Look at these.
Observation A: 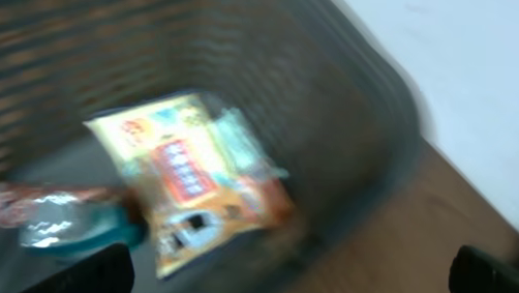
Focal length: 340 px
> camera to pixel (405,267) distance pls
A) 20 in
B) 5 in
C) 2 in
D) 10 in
A) 20 in
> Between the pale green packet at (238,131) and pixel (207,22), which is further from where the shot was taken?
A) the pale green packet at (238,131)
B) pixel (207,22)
A) the pale green packet at (238,131)
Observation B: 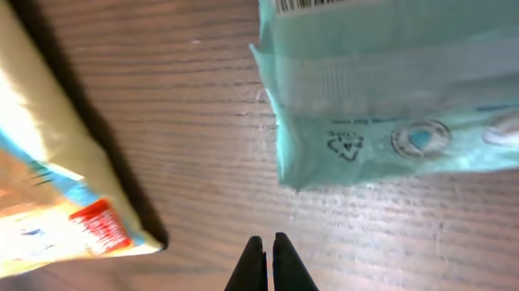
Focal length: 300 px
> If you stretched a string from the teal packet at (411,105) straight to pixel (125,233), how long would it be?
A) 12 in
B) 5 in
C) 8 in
B) 5 in
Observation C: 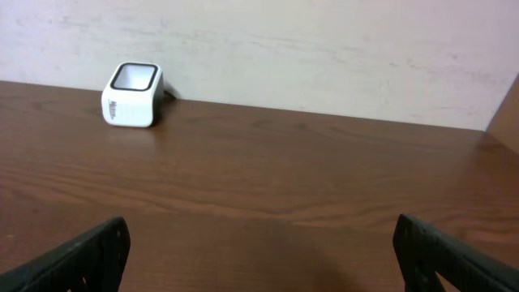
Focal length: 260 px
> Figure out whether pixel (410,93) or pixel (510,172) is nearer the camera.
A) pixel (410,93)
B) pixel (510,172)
B) pixel (510,172)
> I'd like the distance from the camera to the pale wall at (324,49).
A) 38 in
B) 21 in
B) 21 in
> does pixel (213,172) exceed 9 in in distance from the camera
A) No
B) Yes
B) Yes
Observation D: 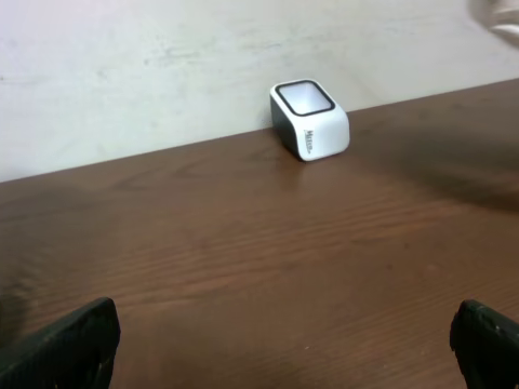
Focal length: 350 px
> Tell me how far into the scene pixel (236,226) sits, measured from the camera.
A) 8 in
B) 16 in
B) 16 in
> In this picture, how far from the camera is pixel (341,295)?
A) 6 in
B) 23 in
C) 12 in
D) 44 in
C) 12 in
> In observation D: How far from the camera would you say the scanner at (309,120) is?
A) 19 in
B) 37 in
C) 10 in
A) 19 in
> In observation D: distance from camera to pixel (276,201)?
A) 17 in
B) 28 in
A) 17 in
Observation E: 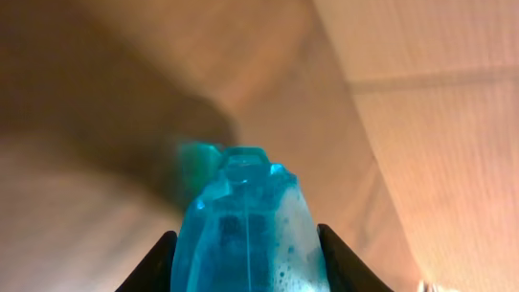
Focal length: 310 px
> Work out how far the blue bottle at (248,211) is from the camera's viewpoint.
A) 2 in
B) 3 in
B) 3 in
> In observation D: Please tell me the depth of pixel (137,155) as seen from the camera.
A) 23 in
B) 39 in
A) 23 in
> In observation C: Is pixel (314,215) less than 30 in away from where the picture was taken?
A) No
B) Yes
B) Yes
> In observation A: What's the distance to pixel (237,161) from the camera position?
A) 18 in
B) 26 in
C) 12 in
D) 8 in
A) 18 in
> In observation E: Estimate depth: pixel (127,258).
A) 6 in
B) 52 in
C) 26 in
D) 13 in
A) 6 in
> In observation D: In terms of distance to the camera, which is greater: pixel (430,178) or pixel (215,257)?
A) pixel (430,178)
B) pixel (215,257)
A) pixel (430,178)
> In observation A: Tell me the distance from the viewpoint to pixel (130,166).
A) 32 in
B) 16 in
B) 16 in
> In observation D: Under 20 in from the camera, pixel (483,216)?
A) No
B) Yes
B) Yes
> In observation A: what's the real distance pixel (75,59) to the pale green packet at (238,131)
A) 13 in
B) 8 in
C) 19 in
B) 8 in
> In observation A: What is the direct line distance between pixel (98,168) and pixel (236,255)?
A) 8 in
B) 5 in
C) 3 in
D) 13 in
A) 8 in
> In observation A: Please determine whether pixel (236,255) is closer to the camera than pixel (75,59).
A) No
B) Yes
A) No
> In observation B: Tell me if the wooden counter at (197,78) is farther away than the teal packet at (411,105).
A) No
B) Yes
B) Yes
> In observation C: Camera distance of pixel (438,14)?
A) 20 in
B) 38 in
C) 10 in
A) 20 in
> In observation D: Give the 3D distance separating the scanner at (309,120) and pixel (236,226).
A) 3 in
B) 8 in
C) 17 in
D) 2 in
B) 8 in
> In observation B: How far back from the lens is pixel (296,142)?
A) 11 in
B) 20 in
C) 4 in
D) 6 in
C) 4 in
